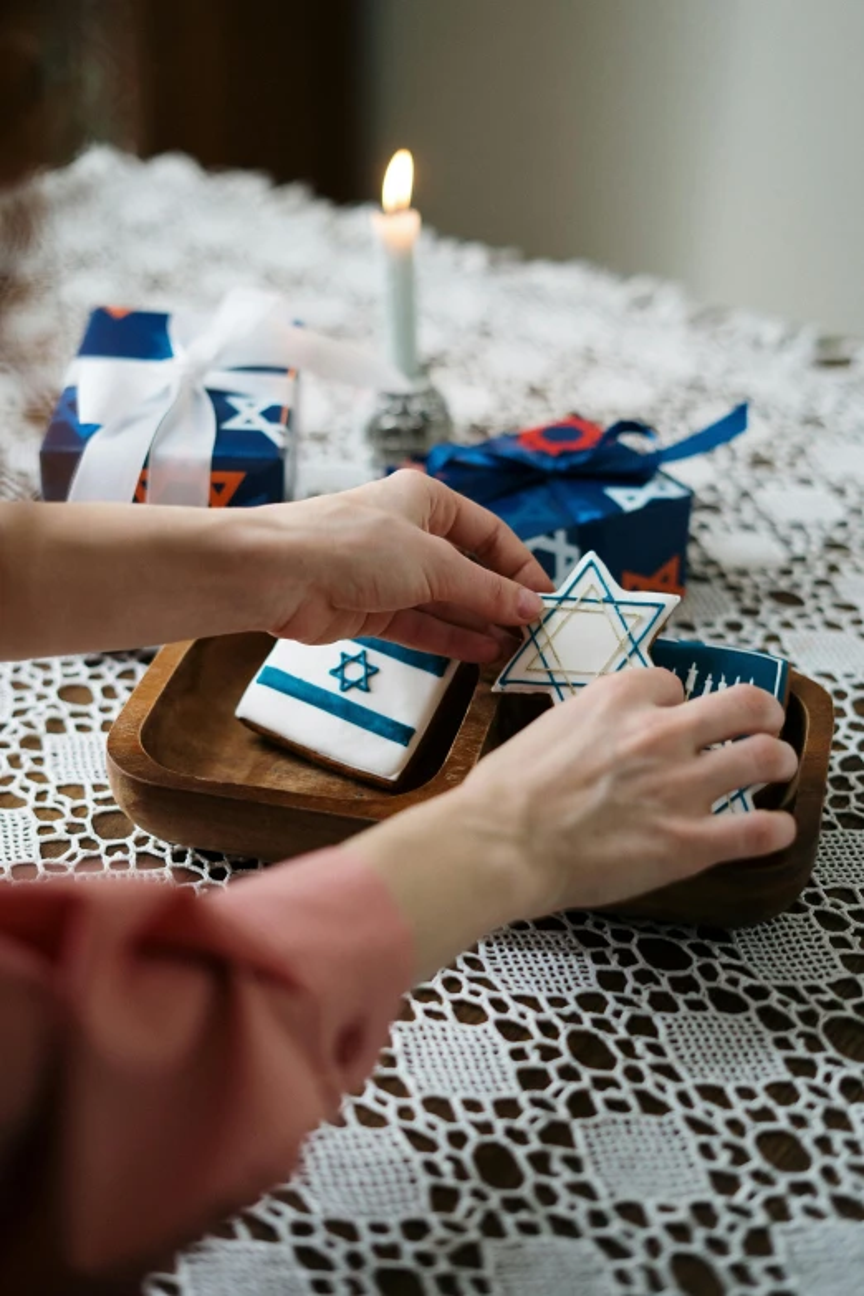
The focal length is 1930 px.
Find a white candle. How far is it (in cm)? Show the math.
Pixel: (399, 262)
Opposite edges: (396, 153), (406, 376)
Apparent size = sqrt((406 - 396)**2 + (376 - 153)**2) = 223 px
Real size ~ 11.8 cm
Depth = focal length * real size / apparent size = 1930 * 11.8 / 223 = 102.1 cm
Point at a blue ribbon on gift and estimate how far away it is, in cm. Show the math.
Pixel: (565, 467)
Opposite edges: (429, 474), (744, 431)
Apparent size = sqrt((744 - 429)**2 + (474 - 431)**2) = 318 px
Real size ~ 15.6 cm
Depth = focal length * real size / apparent size = 1930 * 15.6 / 318 = 94.7 cm
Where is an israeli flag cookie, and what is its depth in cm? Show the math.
Pixel: (348, 702)
Opposite edges: (240, 699), (437, 704)
Apparent size = sqrt((437 - 240)**2 + (704 - 699)**2) = 197 px
Real size ~ 8.7 cm
Depth = focal length * real size / apparent size = 1930 * 8.7 / 197 = 85.2 cm
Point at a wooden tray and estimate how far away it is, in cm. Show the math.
Pixel: (326, 808)
Opposite edges: (108, 739), (818, 833)
Apparent size = sqrt((818 - 108)**2 + (833 - 739)**2) = 716 px
Real size ~ 30.2 cm
Depth = focal length * real size / apparent size = 1930 * 30.2 / 716 = 81.4 cm
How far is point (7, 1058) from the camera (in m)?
0.616
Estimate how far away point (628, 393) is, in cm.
116.9
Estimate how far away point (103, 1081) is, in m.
0.620
